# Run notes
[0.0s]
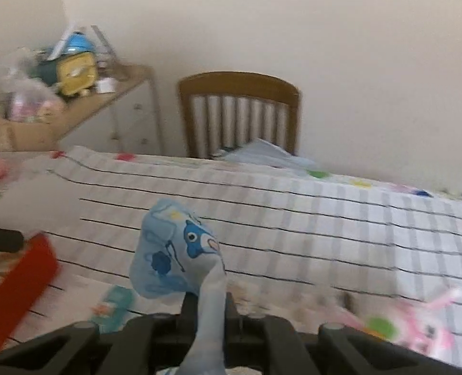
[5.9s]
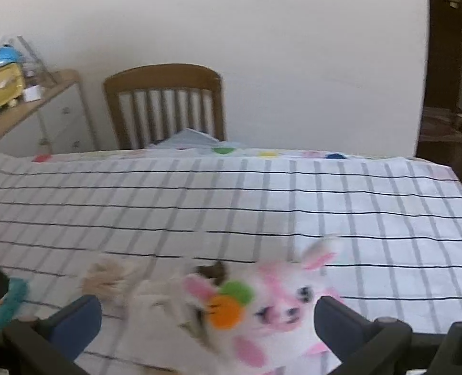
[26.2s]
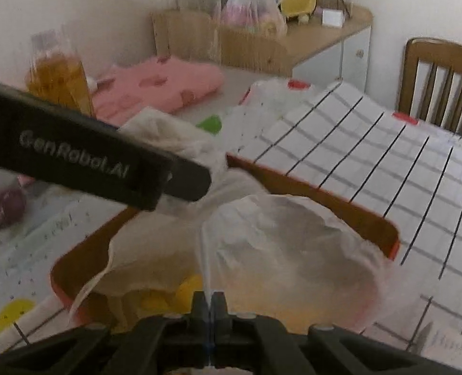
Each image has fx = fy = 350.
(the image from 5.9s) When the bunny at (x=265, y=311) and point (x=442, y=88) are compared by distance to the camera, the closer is the bunny at (x=265, y=311).
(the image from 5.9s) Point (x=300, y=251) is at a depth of 39.0 cm.
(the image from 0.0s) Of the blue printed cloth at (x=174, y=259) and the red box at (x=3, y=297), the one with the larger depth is the red box.
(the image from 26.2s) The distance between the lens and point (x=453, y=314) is 23.9 cm.
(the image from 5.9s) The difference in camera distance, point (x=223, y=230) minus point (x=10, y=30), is -69.6 cm.
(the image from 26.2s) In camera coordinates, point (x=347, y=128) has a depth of 45.5 cm.
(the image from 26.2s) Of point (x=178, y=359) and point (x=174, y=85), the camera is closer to point (x=178, y=359).
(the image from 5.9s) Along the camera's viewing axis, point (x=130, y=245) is 42.1 cm out.
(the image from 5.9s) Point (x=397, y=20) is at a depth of 102.9 cm.
